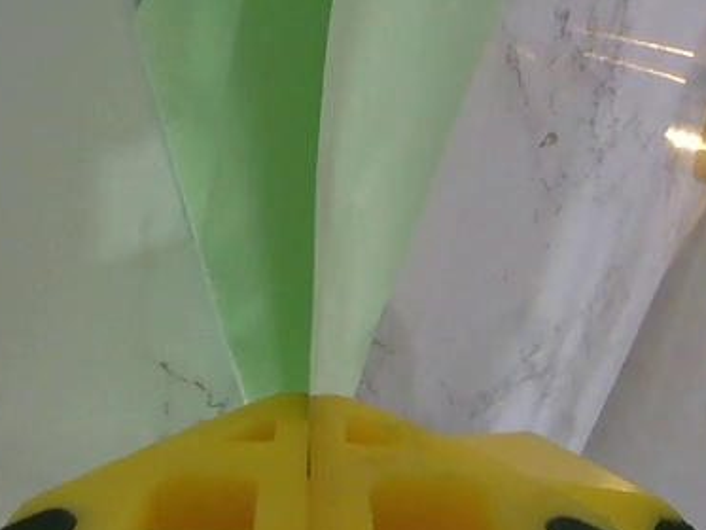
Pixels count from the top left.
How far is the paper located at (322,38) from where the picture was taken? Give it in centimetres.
11.9
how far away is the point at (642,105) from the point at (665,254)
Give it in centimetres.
27.4
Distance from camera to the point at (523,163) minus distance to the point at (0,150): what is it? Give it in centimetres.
15.0
